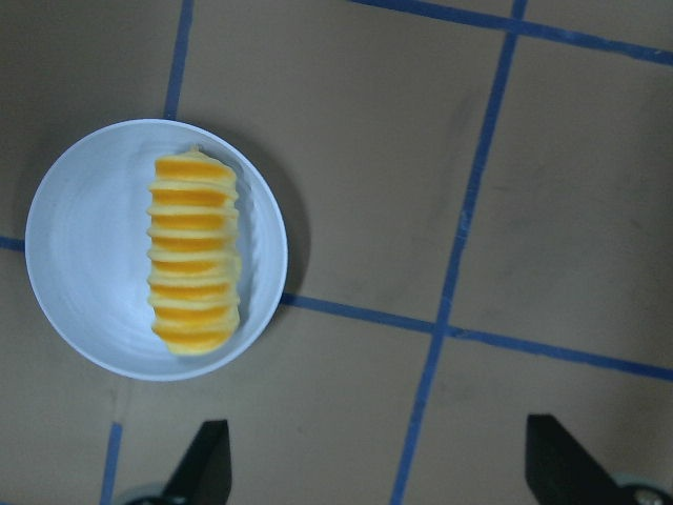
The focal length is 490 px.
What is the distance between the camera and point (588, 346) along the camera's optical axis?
0.40 metres

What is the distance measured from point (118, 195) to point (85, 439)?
21.4cm

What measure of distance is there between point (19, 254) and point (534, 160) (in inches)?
16.72

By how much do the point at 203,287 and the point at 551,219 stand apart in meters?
0.27

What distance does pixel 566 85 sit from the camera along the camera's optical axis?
1.218ft

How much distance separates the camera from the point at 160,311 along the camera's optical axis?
1.200ft

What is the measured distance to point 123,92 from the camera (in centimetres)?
38.4

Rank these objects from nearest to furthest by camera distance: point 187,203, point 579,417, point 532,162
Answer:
1. point 187,203
2. point 532,162
3. point 579,417

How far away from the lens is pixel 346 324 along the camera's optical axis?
0.40 m

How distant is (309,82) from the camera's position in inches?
14.83

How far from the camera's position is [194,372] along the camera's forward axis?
1.282 feet

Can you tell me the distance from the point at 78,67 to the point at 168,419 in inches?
11.63

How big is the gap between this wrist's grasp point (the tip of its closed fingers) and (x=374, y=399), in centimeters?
25.8

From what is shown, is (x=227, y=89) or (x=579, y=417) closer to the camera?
(x=227, y=89)

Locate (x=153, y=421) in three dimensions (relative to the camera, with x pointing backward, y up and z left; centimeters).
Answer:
(-41.9, -14.5, 15.9)

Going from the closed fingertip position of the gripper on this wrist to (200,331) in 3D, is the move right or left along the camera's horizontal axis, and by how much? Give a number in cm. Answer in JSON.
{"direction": "left", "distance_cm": 11.6}

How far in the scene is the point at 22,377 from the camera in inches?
16.40

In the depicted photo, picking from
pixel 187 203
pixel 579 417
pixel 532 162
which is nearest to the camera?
pixel 187 203

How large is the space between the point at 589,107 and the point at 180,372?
379 mm

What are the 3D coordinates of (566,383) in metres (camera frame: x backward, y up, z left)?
(-0.403, -0.108, -0.188)

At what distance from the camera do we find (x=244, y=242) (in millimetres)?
396

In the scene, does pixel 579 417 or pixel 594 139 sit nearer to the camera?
pixel 594 139

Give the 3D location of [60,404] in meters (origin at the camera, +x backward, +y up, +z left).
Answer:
(-0.419, -0.131, 0.239)

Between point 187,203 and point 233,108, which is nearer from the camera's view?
point 187,203

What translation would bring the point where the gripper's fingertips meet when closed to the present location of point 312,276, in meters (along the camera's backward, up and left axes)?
(-0.239, 0.038, 0.033)

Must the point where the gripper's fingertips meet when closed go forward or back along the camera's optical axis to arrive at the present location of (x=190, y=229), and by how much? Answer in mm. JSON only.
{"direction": "forward", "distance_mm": 197}

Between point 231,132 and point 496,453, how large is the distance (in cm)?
34.4
